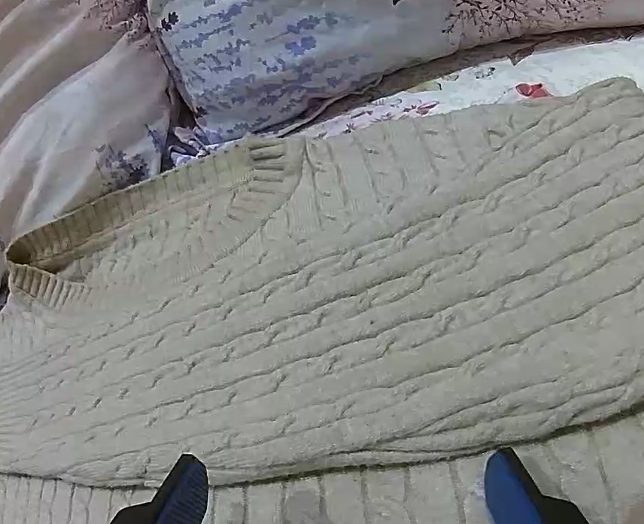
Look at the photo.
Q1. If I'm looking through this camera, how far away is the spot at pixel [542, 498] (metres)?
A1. Approximately 0.08 m

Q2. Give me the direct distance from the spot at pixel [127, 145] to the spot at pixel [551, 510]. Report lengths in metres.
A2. Approximately 0.29 m

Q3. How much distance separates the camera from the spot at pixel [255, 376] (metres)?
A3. Approximately 0.17 m

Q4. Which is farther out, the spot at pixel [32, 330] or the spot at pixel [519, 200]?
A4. The spot at pixel [32, 330]

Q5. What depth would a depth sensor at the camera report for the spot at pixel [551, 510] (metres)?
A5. Approximately 0.08 m

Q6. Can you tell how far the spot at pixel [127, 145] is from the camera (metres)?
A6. Approximately 0.28 m

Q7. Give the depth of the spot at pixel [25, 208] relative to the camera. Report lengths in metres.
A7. Approximately 0.27 m

